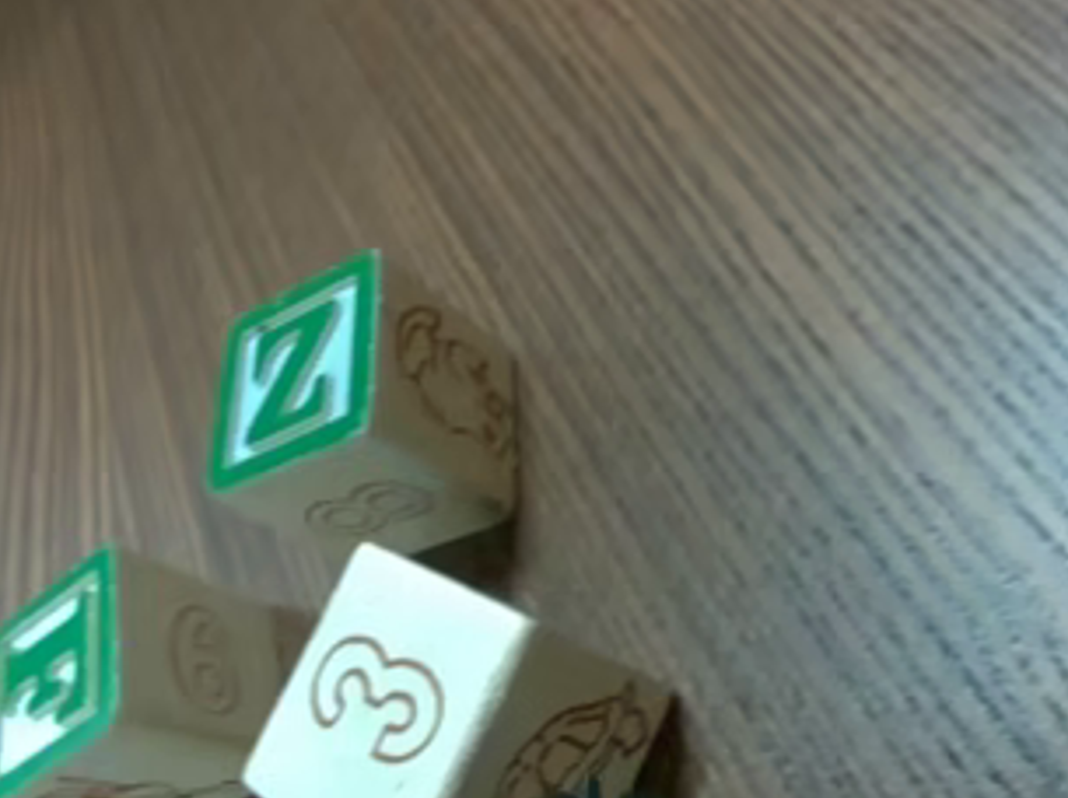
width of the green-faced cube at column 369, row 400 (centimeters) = 4.2
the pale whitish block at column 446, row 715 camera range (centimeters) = 11.4
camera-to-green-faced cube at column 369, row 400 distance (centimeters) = 14.2
